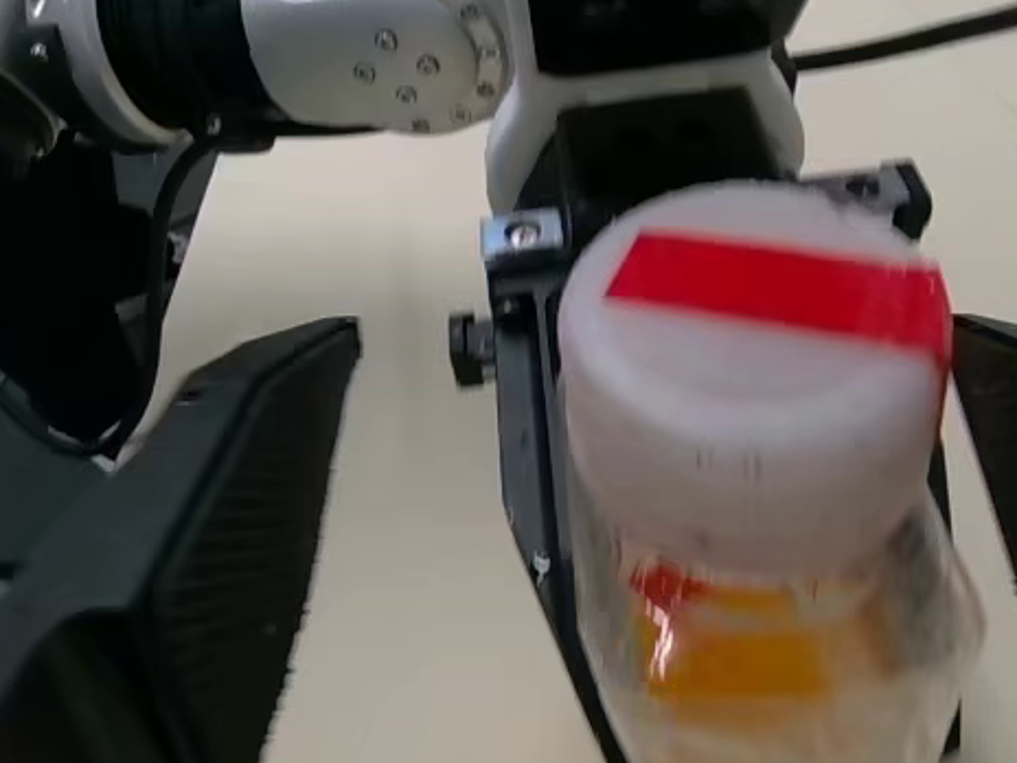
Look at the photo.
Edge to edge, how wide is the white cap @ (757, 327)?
3.9 centimetres
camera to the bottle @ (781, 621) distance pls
9.1 centimetres
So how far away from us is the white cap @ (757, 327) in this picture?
8.8 centimetres
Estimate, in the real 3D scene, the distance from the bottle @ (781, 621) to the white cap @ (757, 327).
3.2 centimetres
